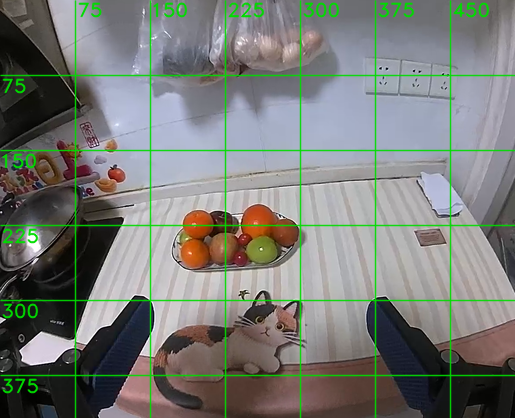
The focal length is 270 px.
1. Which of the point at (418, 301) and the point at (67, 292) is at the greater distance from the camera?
the point at (67, 292)
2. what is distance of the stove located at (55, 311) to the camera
50.8 cm
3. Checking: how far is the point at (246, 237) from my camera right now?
53.5 cm
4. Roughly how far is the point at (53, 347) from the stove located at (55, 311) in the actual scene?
10.4 cm
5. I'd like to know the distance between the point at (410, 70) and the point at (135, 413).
102.8 cm
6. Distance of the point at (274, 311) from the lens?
46.6 cm
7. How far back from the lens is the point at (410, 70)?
49.8 cm
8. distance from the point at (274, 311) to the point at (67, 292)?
53.3 cm
